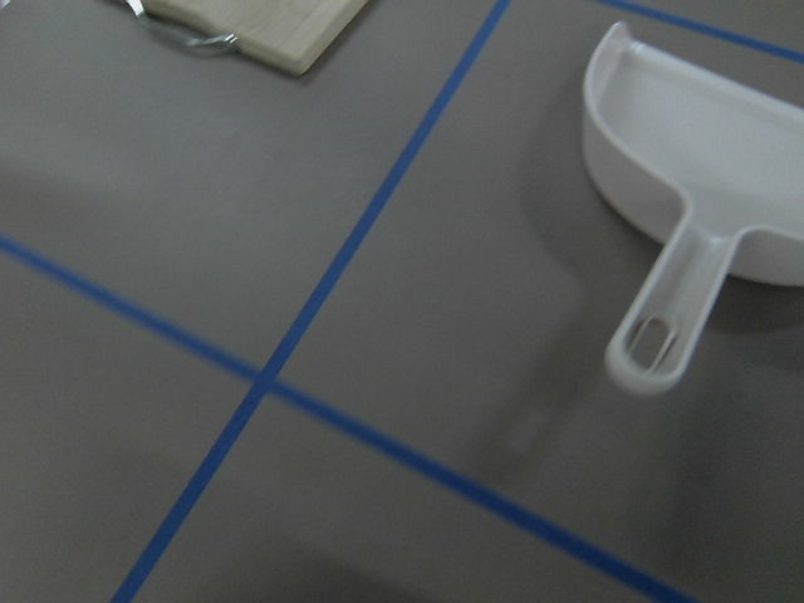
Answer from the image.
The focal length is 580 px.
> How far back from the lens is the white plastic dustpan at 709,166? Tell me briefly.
The depth is 394 millimeters.
